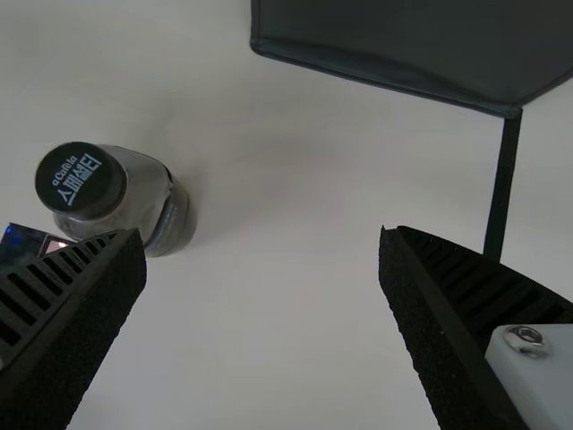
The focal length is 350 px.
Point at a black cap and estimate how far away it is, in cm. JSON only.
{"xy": [81, 181], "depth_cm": 17.6}
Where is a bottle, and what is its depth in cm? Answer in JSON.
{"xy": [100, 188], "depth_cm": 17.6}
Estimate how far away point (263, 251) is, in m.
0.34
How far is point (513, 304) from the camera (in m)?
0.07
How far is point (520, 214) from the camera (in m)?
0.36
